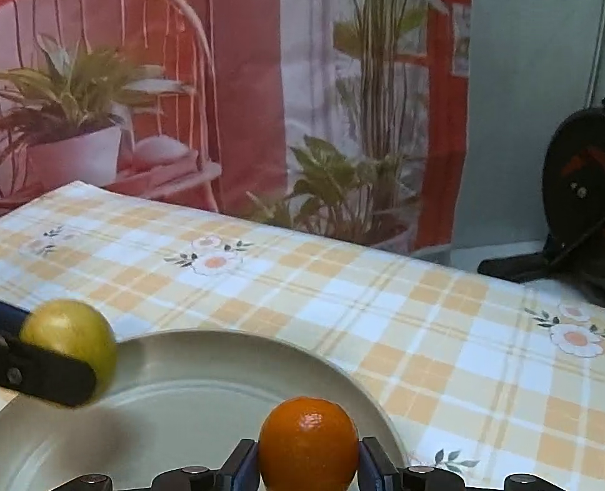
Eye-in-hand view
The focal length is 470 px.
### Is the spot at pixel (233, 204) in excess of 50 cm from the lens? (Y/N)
Y.

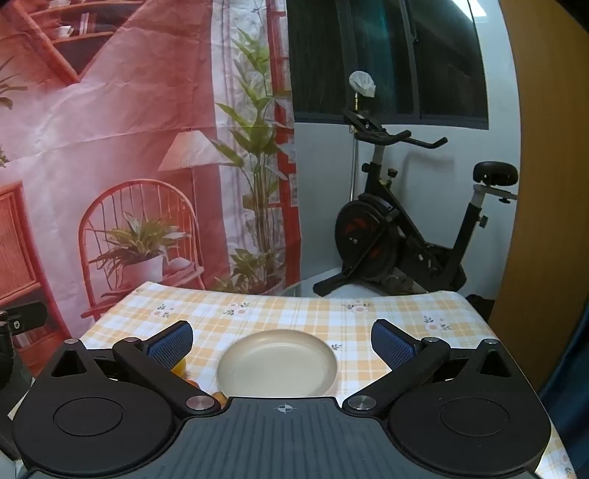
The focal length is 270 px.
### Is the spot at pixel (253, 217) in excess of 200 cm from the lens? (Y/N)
N.

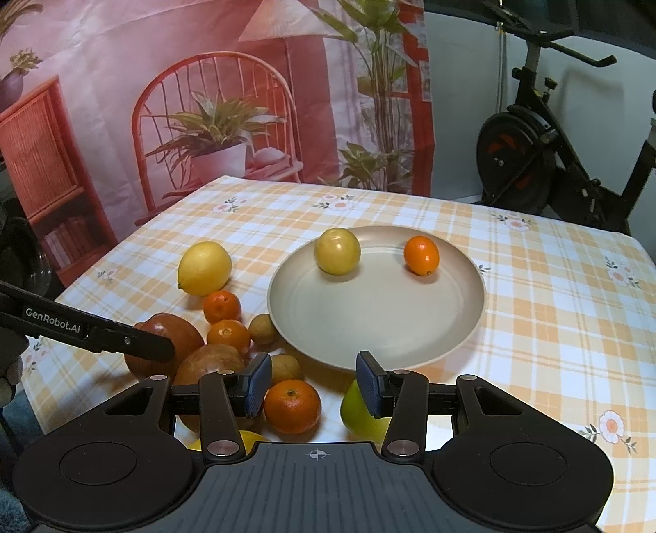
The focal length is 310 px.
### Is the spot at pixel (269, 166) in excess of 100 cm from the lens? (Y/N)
N.

